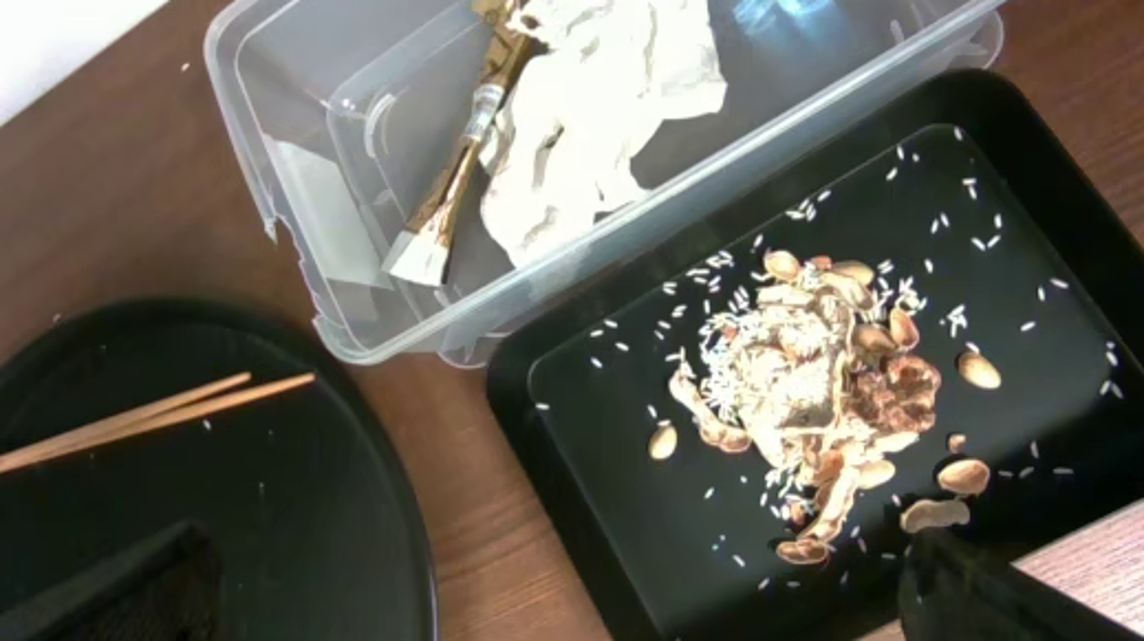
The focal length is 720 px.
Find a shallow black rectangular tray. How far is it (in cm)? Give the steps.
Position in the image: (724, 617)
Endpoints: (562, 541), (1133, 240)
Apparent span = √((1133 - 562)² + (541 - 240)²) = 645 px
Real span ≈ 27.6 cm
Distance = focal length × real span / apparent span = 720 × 27.6 / 645 = 30.8 cm
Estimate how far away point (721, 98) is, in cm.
36.0
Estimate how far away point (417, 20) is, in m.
0.401
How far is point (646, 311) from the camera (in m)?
0.368
